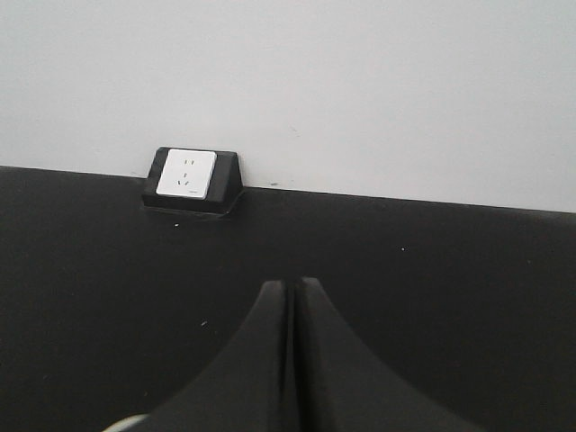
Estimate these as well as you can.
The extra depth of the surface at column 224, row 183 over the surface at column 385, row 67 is 111mm.
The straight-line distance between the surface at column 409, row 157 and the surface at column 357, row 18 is 223mm.
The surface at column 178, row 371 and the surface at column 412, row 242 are 359mm apart.
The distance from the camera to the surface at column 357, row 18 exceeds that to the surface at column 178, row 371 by 122mm.
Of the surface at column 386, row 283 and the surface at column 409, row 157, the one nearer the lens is the surface at column 386, row 283.
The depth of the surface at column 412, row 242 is 642mm.
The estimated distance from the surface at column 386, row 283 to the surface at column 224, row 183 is 315mm.
